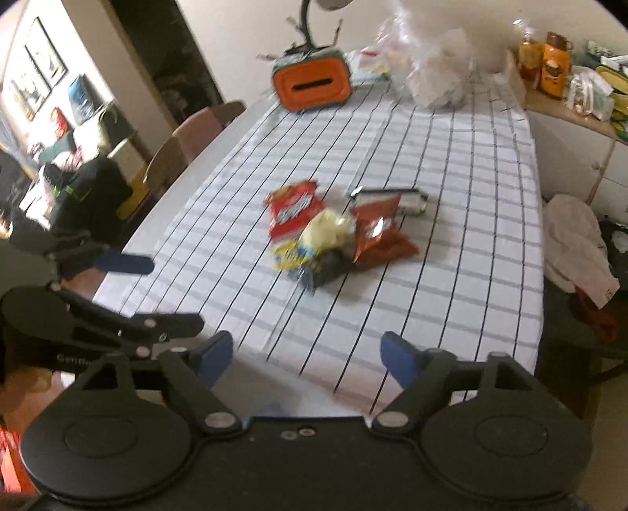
deeper of point [112, 217] and point [427, 230]	point [112, 217]
deeper of point [481, 259] and point [311, 69]	point [311, 69]
deeper of point [450, 41] and point [343, 291]	point [450, 41]
point [485, 158] distance from viewpoint	44.3 cm
d(point [450, 41], point [112, 217])	200.0 cm
